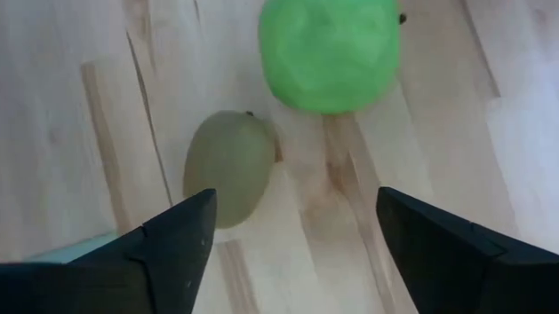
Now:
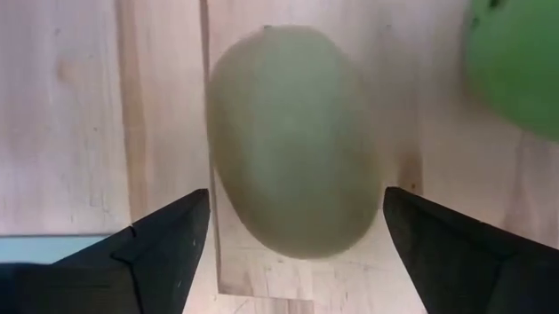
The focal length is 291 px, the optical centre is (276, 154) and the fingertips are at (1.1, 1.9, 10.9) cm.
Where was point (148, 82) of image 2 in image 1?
[117, 140]
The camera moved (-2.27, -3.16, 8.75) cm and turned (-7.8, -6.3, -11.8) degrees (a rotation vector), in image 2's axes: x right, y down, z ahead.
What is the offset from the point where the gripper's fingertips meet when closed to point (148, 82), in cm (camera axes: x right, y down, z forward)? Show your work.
Match in image 1: (117, 140)
Lens distortion: small, but there's too little parallax to triangulate reliably
Depth ≈ 13.5 cm
Right of the camera = (x − centre x) × depth / focal length = (148 − 276) × 13.5 / 291 = -5.9 cm
Down from the camera = (y − centre y) × depth / focal length = (82 − 154) × 13.5 / 291 = -3.3 cm
From the fingertips = (right, down, depth) − fingertips = (-5.9, -3.3, 13.5) − (1.1, 1.9, 10.9) = (-7.0, -5.2, 2.6) cm
Between the fingers? no
